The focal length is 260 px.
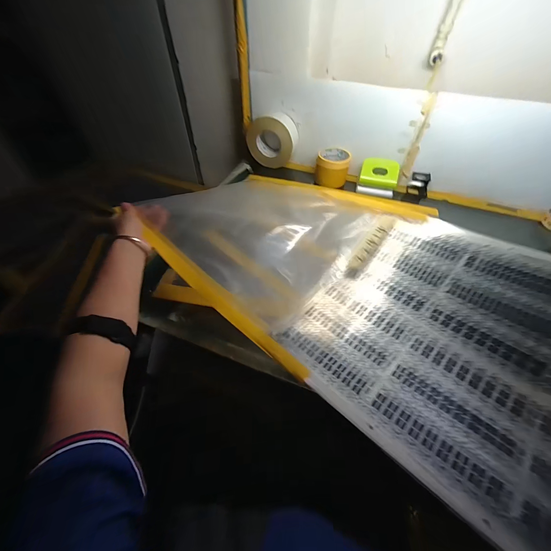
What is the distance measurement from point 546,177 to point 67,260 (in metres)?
1.46

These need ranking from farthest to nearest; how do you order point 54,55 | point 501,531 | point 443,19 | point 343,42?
point 54,55, point 343,42, point 443,19, point 501,531

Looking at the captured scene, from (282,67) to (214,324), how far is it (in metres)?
0.68

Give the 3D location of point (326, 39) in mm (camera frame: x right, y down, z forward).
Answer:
(151, -696, 756)

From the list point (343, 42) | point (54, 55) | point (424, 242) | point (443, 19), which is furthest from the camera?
point (54, 55)

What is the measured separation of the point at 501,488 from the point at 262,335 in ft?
0.88

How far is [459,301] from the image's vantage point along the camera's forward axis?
343 millimetres

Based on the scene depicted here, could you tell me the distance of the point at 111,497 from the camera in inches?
8.11

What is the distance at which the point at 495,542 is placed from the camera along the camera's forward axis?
19.9cm

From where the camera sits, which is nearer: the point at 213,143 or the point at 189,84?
the point at 189,84

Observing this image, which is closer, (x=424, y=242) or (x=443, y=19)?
(x=424, y=242)

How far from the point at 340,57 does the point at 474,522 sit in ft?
3.37

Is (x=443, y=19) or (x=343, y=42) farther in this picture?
(x=343, y=42)

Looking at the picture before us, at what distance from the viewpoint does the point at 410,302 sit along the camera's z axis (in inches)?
14.24

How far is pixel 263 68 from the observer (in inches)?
26.69

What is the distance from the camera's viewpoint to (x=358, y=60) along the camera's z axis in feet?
2.50

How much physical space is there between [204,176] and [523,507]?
117.1cm

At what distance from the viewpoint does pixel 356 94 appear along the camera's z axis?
669mm

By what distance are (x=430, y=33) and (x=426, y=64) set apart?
0.201 feet

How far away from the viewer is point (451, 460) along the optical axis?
239mm

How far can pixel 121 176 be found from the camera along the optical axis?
1.08 metres

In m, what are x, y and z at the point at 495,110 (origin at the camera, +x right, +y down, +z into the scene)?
(0.533, -0.401, 0.623)

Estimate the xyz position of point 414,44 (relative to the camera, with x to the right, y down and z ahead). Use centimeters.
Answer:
(36.7, -61.1, 67.8)
